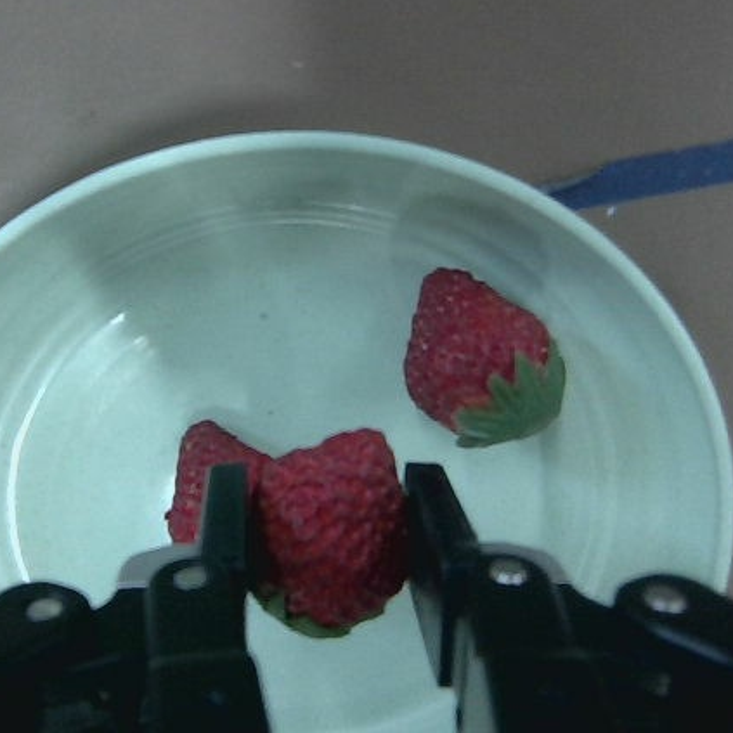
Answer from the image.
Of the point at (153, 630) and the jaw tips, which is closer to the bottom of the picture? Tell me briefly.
The point at (153, 630) is nearer the bottom of the picture than the jaw tips.
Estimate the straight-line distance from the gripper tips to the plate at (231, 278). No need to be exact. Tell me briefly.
I'd put it at 54 mm.
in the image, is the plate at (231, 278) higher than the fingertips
Yes.
